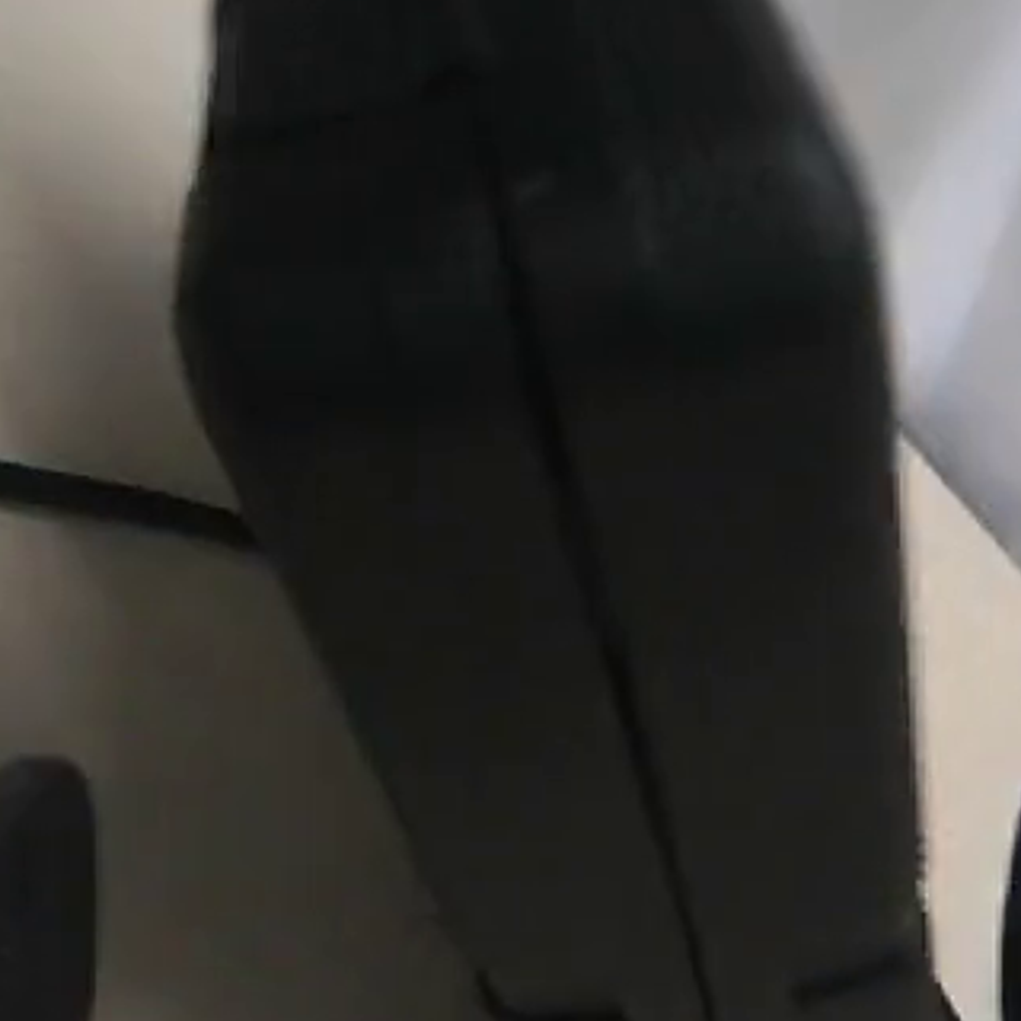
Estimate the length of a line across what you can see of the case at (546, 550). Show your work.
Real size ≈ 5.4 cm
Edge pixels: (275, 571), (902, 523)
Apparent size = √((902 - 275)² + (571 - 523)²) = 629 px
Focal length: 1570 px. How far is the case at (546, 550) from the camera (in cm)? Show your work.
Distance from the camera = focal length × real size / apparent size = 1570 × 5.4 / 629 = 13.5 cm
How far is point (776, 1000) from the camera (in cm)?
19.2
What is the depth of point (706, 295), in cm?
11.7
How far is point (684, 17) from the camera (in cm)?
13.0
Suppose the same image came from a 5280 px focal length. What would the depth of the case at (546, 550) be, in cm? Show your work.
Distance from the camera = focal length × real size / apparent size = 5280 × 5.4 / 629 = 45.3 cm
